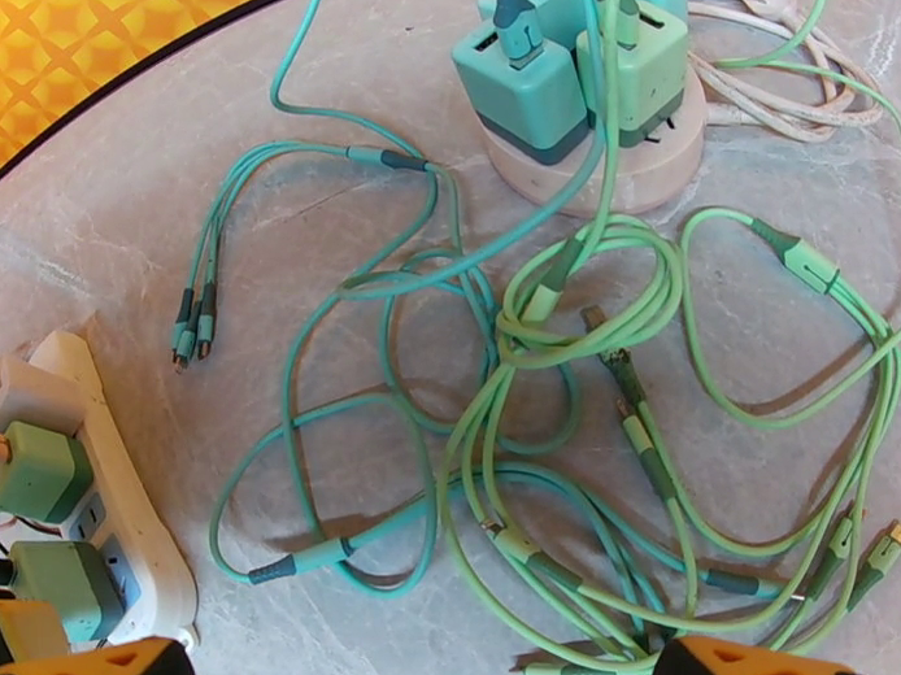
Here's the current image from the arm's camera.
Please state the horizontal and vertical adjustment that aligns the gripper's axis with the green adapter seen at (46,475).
Go 17.1 cm left and 4.0 cm down.
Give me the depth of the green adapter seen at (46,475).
Its depth is about 19.6 cm.
